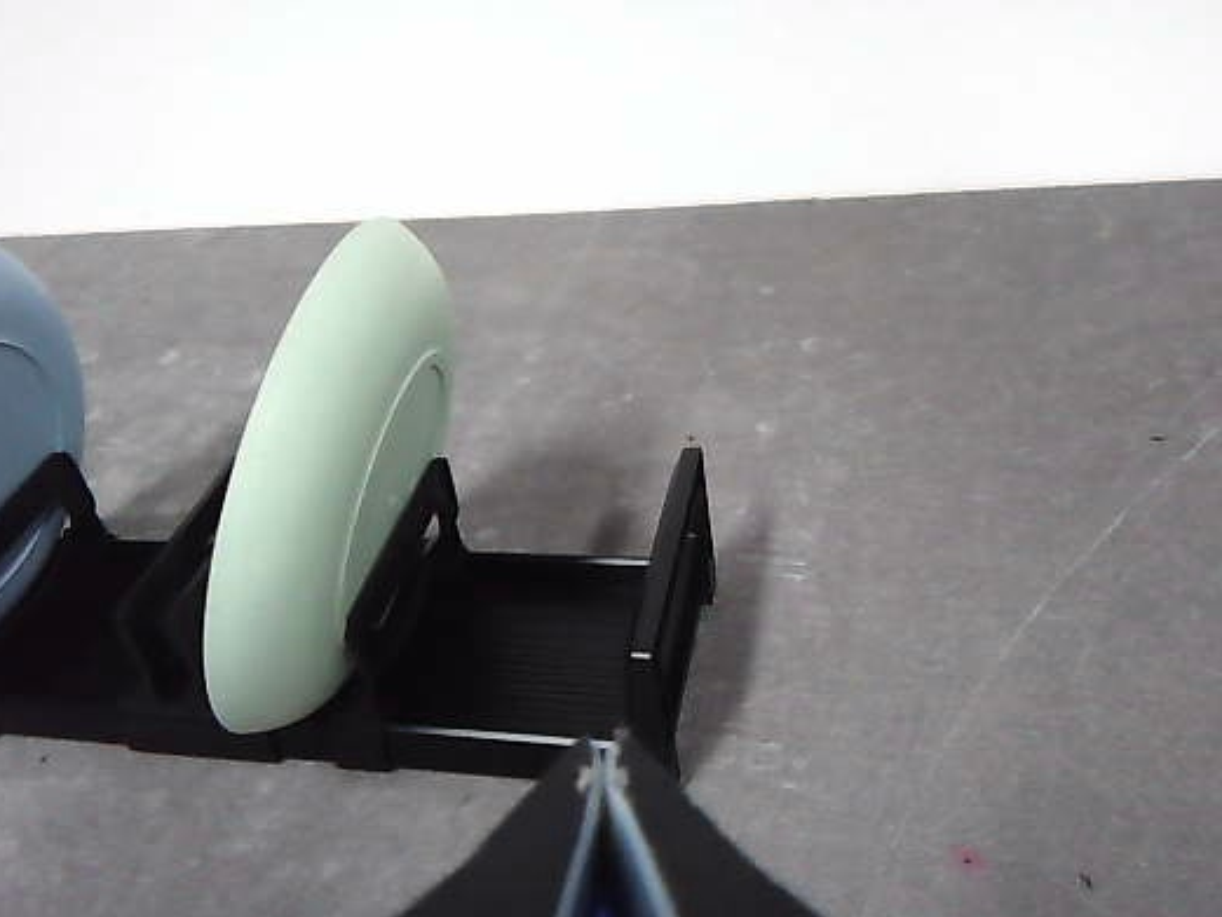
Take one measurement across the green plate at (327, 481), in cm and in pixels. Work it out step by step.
Actual size ≈ 17.8 cm
Edges: (223, 722), (424, 244)
Size in pixels = √((424 - 223)² + (722 - 244)²) = 519 px
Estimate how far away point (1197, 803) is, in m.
0.36
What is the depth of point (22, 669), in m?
0.48
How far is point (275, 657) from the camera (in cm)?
34.0
